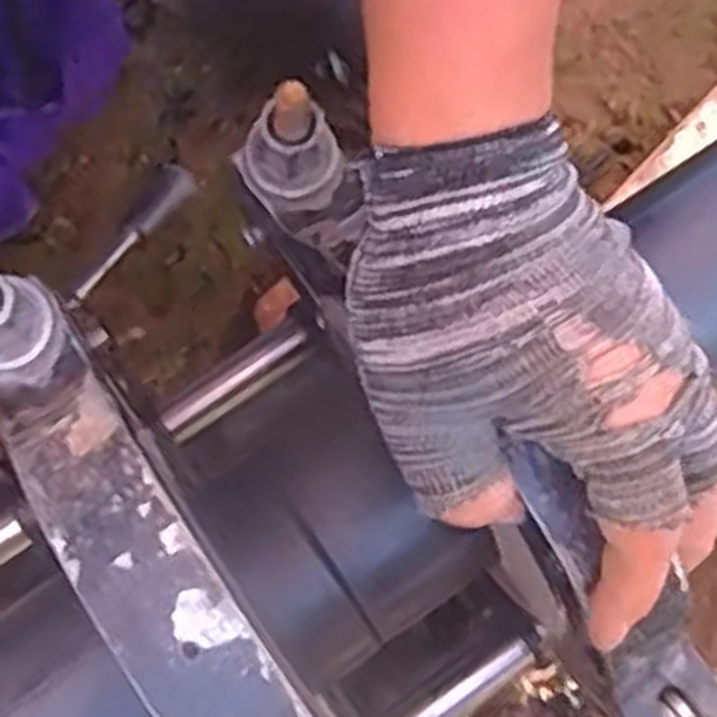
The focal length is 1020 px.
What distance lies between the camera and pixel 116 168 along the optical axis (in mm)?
748

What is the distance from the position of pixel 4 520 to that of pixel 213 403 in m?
0.110

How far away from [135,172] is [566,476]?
1.741 ft

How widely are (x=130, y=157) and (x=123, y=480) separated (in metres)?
0.498

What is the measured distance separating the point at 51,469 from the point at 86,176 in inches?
19.14

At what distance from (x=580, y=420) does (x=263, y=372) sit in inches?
9.91

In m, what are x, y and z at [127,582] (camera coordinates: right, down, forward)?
(-0.064, 0.063, 0.281)

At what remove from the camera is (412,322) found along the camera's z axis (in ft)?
0.891

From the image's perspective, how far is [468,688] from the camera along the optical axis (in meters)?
0.465

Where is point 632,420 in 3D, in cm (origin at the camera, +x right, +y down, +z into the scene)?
(7.1, 1.6, 26.4)

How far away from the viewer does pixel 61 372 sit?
34.9cm

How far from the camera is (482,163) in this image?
267 millimetres

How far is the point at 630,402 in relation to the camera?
0.262 metres

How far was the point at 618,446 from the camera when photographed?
266 millimetres

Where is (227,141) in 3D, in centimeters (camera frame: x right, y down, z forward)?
(-9.2, -15.2, 72.1)

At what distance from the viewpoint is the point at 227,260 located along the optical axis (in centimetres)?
69.3

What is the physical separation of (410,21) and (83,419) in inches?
6.01

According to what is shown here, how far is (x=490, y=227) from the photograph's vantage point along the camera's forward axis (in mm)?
270
